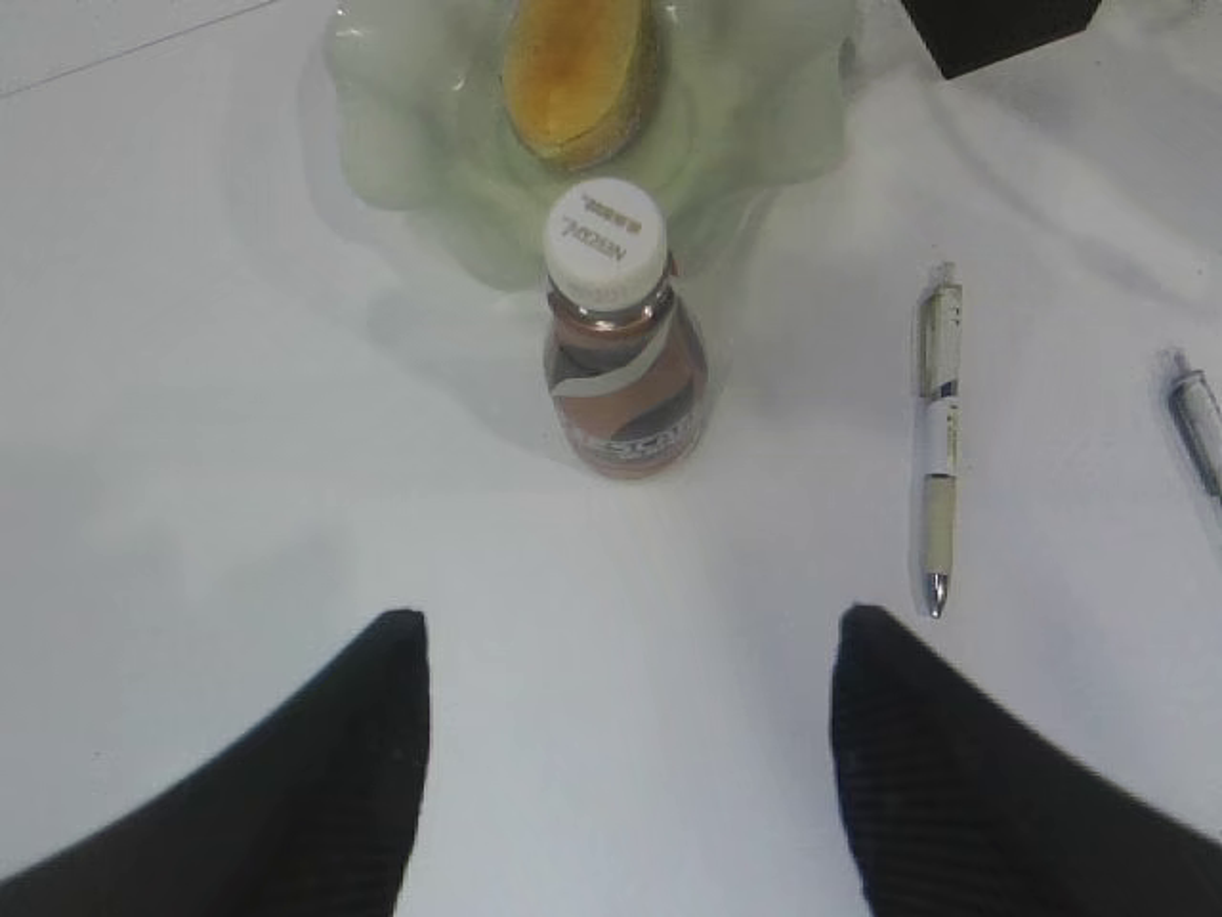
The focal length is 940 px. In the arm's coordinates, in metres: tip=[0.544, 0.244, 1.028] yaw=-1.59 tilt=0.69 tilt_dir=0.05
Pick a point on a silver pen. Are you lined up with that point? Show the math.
Silver pen: pixel (944, 306)
Where the gripper would land if it went straight down: (656, 715)
Offset right in the image ≈ 0.122 m
Offset up in the image ≈ 0.164 m
Image right, in the arm's axes = (cos(yaw), sin(yaw)) = (cos(-1.59), sin(-1.59)) = (-0.019, -1.000)
Image up, in the arm's axes = (-sin(yaw), cos(yaw)) = (1.000, -0.019)
Move = offset right × image right + offset up × image up = 0.122 × (-0.019, -1.000) + 0.164 × (1.000, -0.019) = (0.162, -0.125) m
New position = tip + move = (0.544, 0.244) + (0.162, -0.125) = (0.706, 0.119) m
Length of the move = √(0.162² + (-0.125)²) = 0.205 m
Lined up (within 0.02 m)? 0.205 ≥ 0.02, so no
